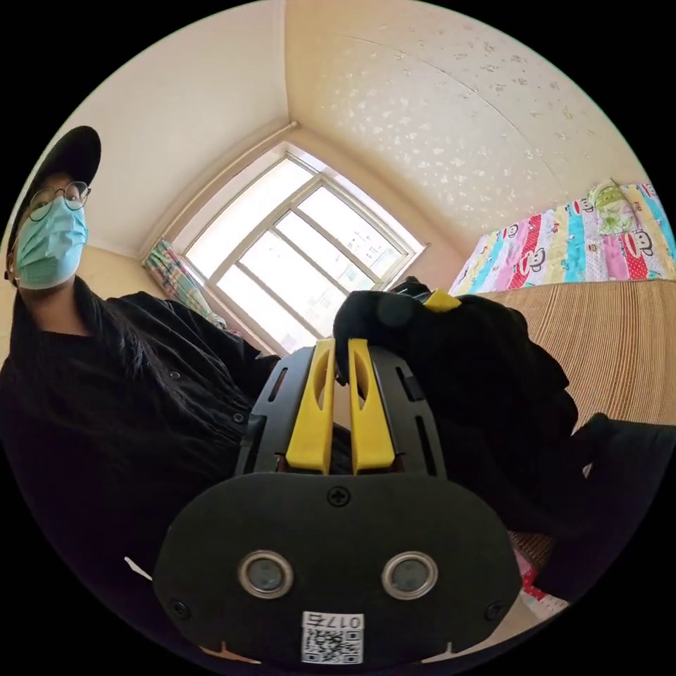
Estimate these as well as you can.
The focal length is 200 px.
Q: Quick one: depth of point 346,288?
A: 2.13 meters.
